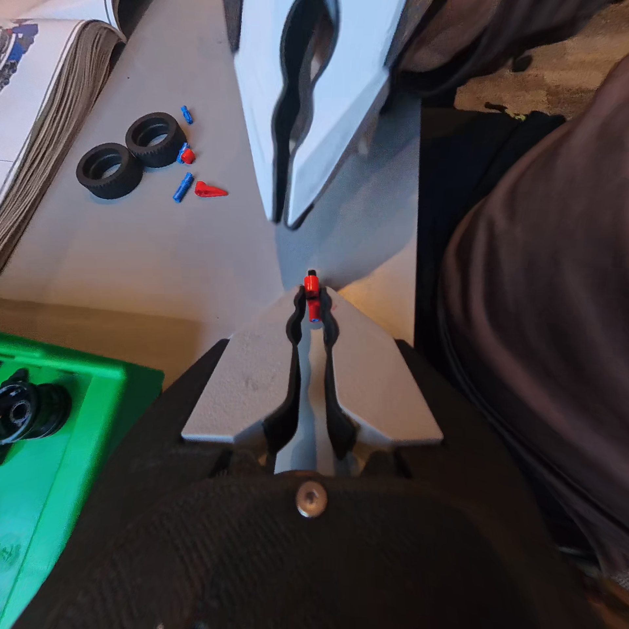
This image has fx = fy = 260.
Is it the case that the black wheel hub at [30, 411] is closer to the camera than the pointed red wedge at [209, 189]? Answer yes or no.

yes

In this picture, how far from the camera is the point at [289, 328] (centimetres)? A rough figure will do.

10 centimetres

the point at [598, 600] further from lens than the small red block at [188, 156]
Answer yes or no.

yes

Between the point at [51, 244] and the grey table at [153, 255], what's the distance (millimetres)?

85 millimetres

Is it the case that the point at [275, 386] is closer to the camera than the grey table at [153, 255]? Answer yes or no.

yes

